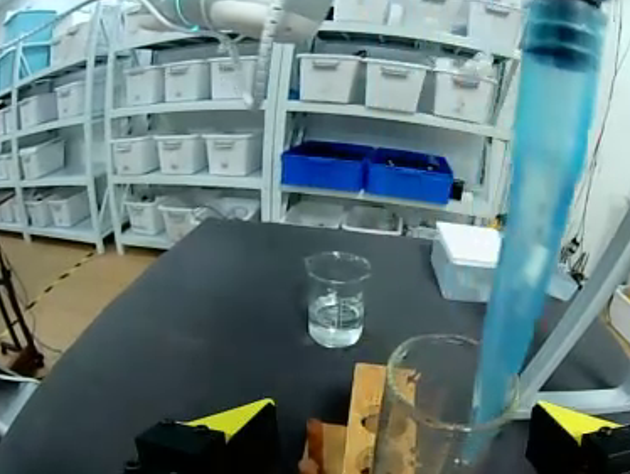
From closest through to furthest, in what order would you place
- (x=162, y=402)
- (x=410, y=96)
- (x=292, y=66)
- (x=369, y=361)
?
(x=162, y=402) < (x=369, y=361) < (x=410, y=96) < (x=292, y=66)

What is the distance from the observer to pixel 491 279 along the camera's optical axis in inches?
16.70

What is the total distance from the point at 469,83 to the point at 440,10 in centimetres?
41.3

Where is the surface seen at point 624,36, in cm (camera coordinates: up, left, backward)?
(153.4, -194.8, -146.2)

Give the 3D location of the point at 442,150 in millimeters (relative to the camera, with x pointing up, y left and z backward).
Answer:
(562, -777, -2108)

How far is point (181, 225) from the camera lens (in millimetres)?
2043

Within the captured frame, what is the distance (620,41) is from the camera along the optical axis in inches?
58.52

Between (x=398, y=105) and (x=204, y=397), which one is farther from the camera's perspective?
(x=398, y=105)

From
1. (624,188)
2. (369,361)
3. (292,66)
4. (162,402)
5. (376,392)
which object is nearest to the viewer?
(376,392)

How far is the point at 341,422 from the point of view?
0.878 ft

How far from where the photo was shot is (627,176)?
5.948 ft

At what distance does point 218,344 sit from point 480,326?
0.308m

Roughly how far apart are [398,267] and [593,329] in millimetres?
309

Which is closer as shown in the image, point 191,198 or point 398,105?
point 398,105

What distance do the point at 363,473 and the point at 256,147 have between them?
1.939 meters

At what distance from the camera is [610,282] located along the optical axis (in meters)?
0.189

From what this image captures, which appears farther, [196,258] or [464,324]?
[196,258]

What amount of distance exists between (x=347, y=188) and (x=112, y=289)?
147.4 cm

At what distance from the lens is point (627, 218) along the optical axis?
181 mm

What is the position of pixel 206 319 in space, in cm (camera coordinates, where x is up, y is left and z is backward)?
(-9.1, 13.1, -39.7)

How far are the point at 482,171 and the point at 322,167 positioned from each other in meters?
1.072

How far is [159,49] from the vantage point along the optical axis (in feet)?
6.615

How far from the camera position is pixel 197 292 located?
0.449 meters
